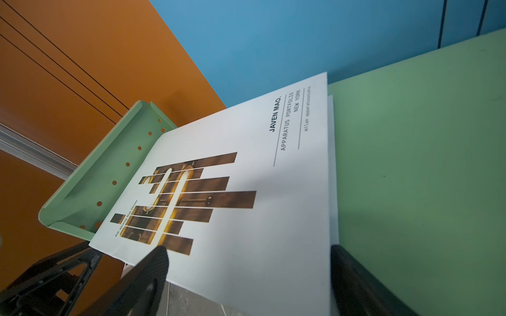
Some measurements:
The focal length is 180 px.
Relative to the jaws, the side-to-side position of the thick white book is 0.018 m to the left.
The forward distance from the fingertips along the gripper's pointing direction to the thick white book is 0.057 m.
